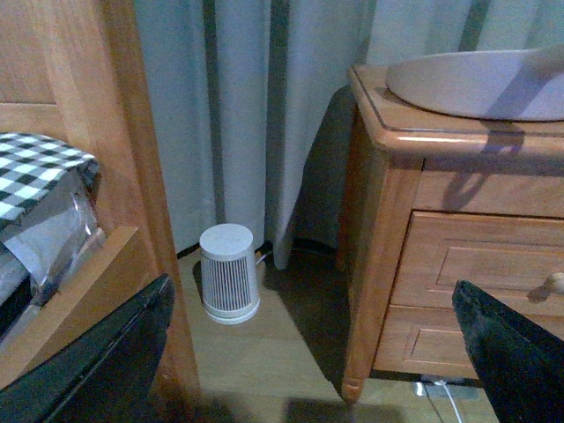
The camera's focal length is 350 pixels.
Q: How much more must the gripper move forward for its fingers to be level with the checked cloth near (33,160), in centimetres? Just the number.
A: 20.0
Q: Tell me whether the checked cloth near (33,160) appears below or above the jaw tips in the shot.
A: above
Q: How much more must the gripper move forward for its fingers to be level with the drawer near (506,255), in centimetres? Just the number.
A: 25.2
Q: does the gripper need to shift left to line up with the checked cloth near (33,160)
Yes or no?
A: yes
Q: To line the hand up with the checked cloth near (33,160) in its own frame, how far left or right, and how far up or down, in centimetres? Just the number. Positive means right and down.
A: -21.7, 3.6
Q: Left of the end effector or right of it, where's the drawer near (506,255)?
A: right
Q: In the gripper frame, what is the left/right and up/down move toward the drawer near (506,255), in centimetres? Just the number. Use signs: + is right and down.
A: 25.4, 17.3
